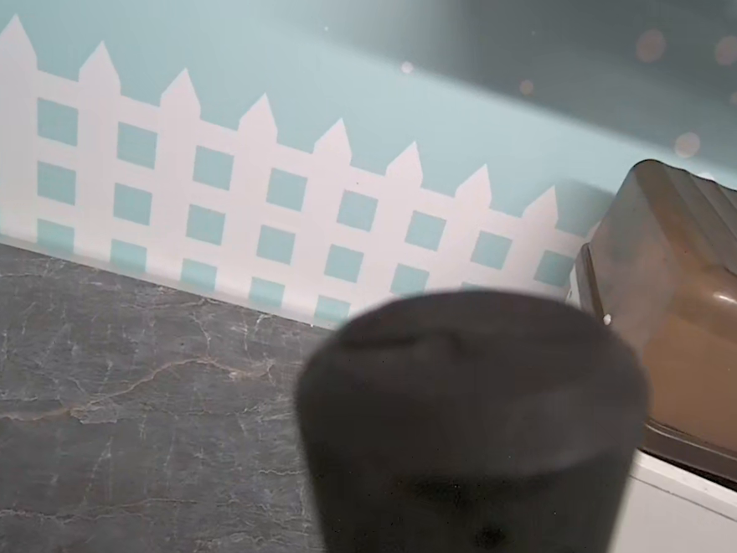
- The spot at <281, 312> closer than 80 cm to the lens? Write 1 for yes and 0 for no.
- 1
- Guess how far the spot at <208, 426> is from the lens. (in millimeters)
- Approximately 390 mm.
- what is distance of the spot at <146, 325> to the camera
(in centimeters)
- Roughly 44.9 cm.
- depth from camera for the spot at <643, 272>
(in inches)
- About 10.9 in.
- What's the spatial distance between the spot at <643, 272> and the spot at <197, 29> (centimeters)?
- 34.9 cm or so.
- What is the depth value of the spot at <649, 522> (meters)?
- Around 0.272 m.
